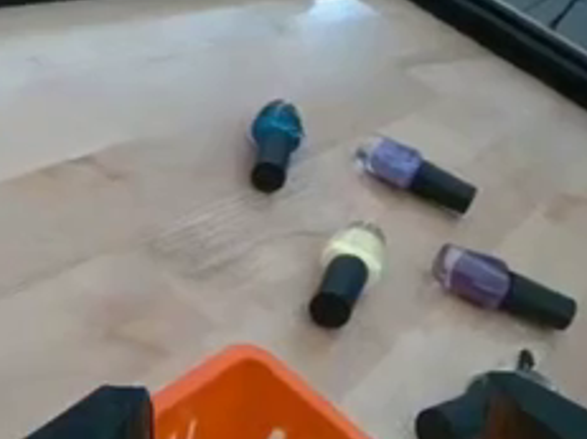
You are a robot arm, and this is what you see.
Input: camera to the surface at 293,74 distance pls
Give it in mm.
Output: Maybe 485 mm.
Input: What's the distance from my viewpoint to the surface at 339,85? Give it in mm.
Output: The camera is 503 mm from the surface at 339,85.
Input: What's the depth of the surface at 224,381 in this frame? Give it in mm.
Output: Depth: 185 mm.
